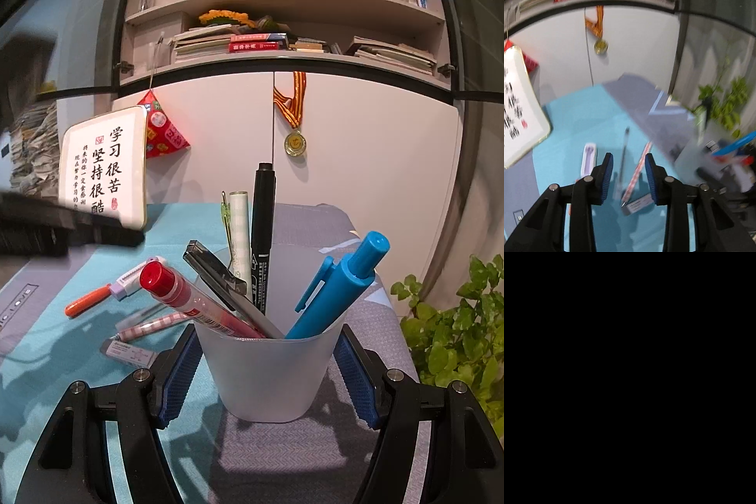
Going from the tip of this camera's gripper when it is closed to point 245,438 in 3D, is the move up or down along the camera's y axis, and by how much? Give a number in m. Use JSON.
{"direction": "down", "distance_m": 0.071}

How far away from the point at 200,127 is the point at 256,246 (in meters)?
0.574

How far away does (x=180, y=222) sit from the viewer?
40.0 centimetres

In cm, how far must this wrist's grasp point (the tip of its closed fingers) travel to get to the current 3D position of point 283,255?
4.4

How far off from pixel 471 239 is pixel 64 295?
3.111ft

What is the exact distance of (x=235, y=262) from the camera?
0.416ft

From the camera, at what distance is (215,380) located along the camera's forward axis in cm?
11.5

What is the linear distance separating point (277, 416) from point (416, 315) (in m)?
0.494

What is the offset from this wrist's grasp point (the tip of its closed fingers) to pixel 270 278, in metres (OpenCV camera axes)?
(0.002, -0.027, 0.019)

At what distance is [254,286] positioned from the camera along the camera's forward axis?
0.435 feet

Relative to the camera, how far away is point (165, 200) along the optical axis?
70.1 cm

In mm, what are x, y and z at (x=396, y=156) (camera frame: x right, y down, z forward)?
(367, -254, 503)

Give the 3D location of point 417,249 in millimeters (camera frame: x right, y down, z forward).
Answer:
(508, -14, 612)

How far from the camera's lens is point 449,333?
0.271 meters

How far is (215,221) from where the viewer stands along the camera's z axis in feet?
1.297

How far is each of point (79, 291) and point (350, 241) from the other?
0.376 m

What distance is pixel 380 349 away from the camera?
0.166m

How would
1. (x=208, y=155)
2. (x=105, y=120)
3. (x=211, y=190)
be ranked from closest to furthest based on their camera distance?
(x=105, y=120)
(x=208, y=155)
(x=211, y=190)

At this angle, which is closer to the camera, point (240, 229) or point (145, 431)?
point (145, 431)

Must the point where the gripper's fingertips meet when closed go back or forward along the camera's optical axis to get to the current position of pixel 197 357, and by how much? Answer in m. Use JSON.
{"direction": "back", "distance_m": 0.026}

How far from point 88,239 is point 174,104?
609 mm

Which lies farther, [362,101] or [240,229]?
[362,101]

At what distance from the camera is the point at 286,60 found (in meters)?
0.460

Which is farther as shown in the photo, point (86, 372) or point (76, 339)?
point (76, 339)

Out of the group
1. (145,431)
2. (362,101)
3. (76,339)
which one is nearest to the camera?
(145,431)

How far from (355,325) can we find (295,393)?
0.117 metres

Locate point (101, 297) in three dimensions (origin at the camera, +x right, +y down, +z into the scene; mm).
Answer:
(-170, 48, 228)
